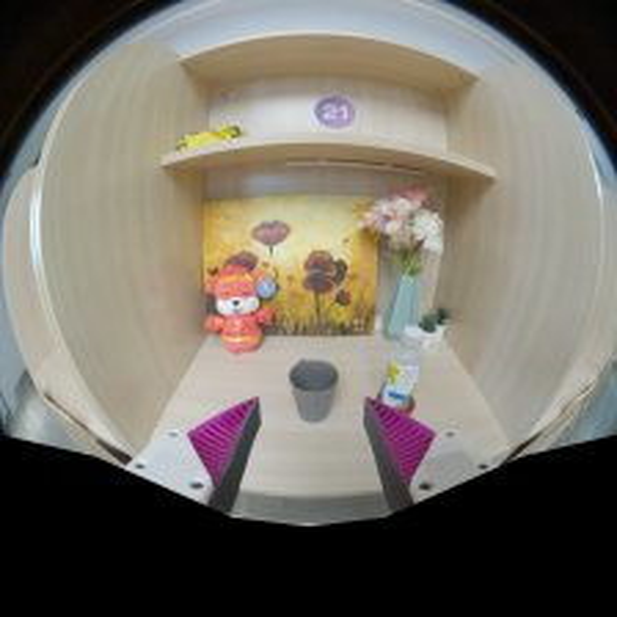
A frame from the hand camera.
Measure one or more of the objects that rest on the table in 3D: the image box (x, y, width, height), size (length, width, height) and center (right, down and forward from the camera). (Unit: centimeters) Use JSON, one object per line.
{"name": "gray cup", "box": [289, 361, 50, 60], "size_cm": [8.8, 8.8, 10.8], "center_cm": [0.5, 16.3, 43.6]}

